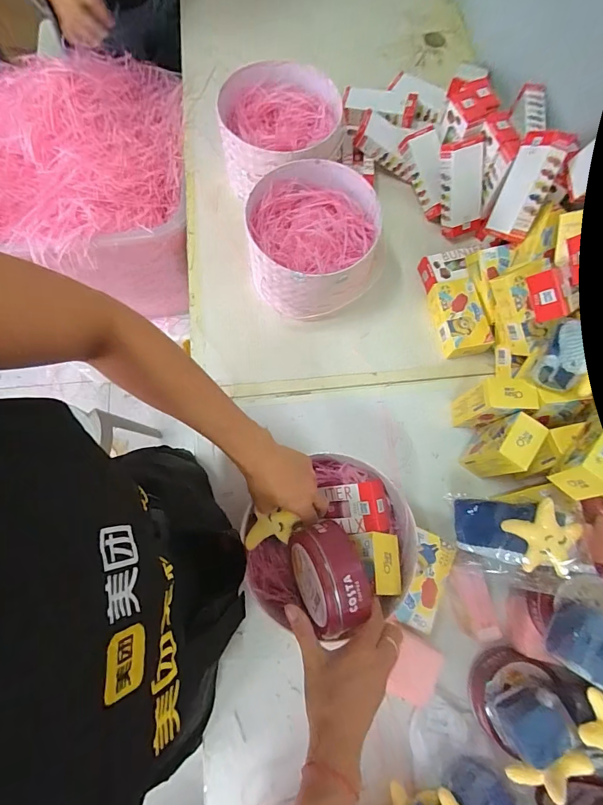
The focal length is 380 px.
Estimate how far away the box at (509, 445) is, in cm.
58.6
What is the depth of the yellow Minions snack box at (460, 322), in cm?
69.9
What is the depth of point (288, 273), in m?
0.61
